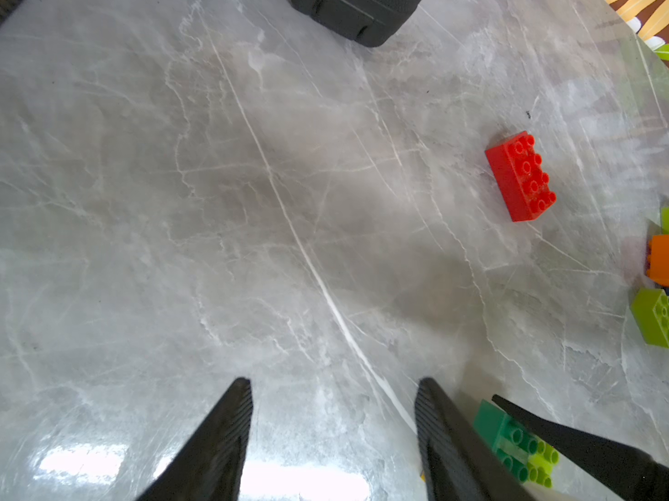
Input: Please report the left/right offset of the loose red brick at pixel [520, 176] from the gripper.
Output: right 153 mm
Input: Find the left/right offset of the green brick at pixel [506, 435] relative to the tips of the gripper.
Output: right 107 mm
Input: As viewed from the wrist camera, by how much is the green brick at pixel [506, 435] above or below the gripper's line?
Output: down 107 mm
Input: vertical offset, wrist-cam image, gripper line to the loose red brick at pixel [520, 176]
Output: up 7 mm
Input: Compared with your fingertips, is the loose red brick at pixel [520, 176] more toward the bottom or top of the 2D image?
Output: top
